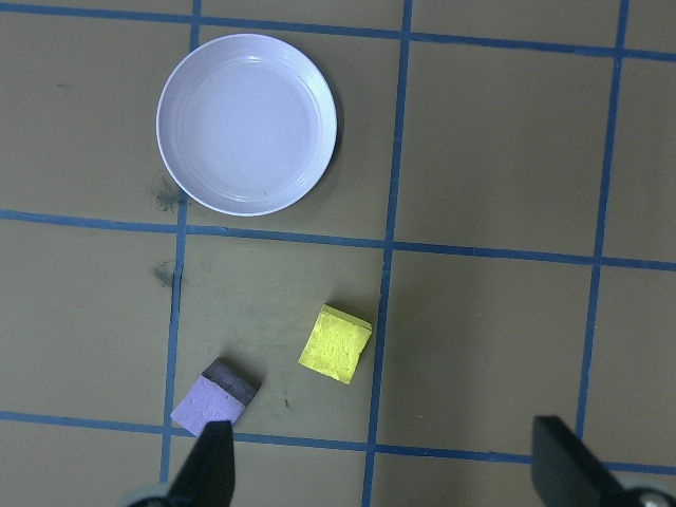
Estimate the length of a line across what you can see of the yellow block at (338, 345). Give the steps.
Real size ≈ 5.7 cm
Opposite edges: (310, 333), (361, 355)
Size in the image = √((361 - 310)² + (355 - 333)²) = 56 px
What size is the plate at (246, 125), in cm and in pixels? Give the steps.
Real size ≈ 20.0 cm
Opposite edges: (246, 34), (246, 216)
Size in the image = 216 - 34 = 182 px
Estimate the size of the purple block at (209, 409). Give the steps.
Real size ≈ 9.0 cm
Opposite edges: (192, 433), (241, 367)
Size in the image = √((241 - 192)² + (433 - 367)²) = 82 px
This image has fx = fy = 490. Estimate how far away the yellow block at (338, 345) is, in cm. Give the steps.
Distance from the camera = focal length × real size / size in the image = 490 × 5.7 / 56 = 49.9 cm
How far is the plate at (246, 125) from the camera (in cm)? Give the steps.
Distance from the camera = focal length × real size / size in the image = 490 × 20.0 / 182 = 53.8 cm
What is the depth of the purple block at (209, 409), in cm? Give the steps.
Distance from the camera = focal length × real size / size in the image = 490 × 9.0 / 82 = 53.8 cm
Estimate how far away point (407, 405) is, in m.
0.57
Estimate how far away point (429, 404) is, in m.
0.57
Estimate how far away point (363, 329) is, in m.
0.51
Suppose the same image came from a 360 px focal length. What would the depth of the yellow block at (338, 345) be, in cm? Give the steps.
Distance from the camera = focal length × real size / size in the image = 360 × 5.7 / 56 = 36.6 cm
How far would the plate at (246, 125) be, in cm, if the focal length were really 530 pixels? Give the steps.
Distance from the camera = focal length × real size / size in the image = 530 × 20.0 / 182 = 58.2 cm
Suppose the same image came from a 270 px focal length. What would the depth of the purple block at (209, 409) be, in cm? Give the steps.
Distance from the camera = focal length × real size / size in the image = 270 × 9.0 / 82 = 29.6 cm
